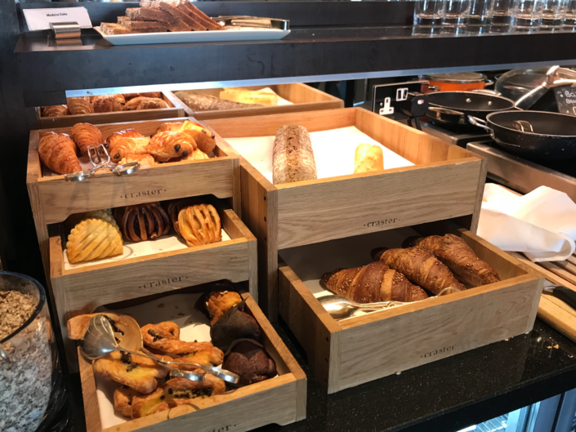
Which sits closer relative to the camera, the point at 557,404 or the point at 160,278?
the point at 160,278

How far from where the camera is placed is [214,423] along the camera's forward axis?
31.6 inches

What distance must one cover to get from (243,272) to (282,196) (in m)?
0.19

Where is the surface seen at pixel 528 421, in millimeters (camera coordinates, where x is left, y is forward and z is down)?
(-630, 1319, 540)

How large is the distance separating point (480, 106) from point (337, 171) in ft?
3.05

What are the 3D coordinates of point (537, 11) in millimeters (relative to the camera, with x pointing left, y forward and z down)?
(-631, 1274, -520)

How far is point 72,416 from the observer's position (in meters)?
0.93

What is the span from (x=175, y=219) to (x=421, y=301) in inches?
22.6

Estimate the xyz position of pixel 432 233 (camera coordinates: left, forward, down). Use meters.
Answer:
(-0.40, 1.40, 0.05)

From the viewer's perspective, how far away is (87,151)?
115cm

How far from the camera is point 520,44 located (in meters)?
1.09

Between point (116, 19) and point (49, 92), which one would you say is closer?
point (49, 92)

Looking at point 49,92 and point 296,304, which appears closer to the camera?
point 49,92

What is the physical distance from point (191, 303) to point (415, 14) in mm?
932

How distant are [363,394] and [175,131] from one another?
72 centimetres

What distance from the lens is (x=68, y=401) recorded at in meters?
0.95

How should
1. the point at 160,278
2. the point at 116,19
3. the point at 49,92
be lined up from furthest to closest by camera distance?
1. the point at 116,19
2. the point at 160,278
3. the point at 49,92

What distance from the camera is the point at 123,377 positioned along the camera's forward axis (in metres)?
0.84

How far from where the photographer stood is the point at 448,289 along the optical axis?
110 cm

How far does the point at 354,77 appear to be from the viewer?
101 cm

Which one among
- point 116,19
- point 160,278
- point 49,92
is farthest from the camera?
point 116,19

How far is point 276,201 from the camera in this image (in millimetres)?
1028

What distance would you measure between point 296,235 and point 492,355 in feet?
1.62
